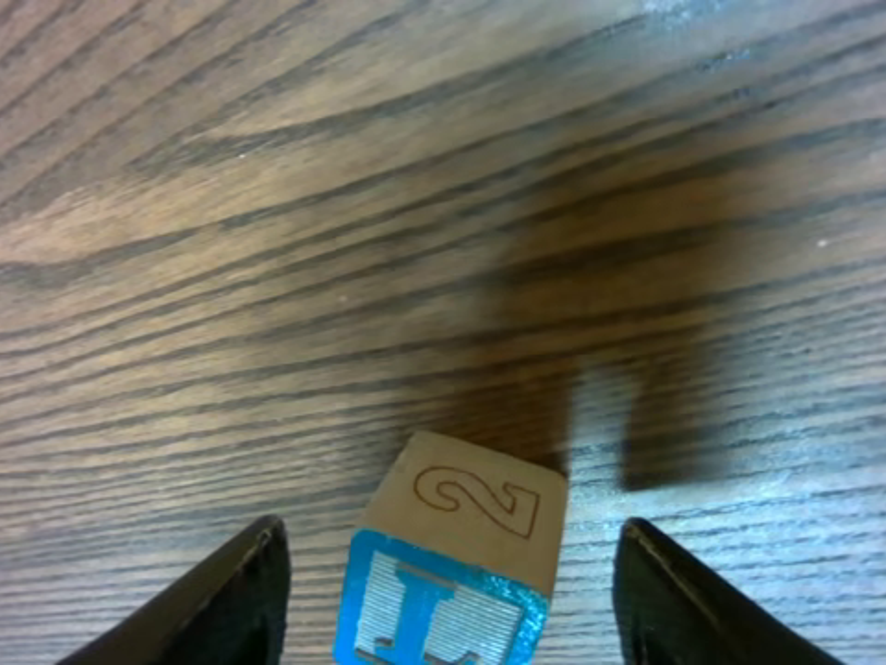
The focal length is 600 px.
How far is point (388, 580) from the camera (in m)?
0.09
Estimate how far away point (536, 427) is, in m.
0.11
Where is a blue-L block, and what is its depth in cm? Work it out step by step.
Position in the image: (431, 612)
Edges: (344, 595), (541, 626)
Size in pixels = sqrt((541 - 344)**2 + (626 - 595)**2) = 199 px
Actual size ~ 2.9 cm
Distance = focal length * actual size / size in pixels = 600 * 2.9 / 199 = 8.7 cm
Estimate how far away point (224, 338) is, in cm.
12.0
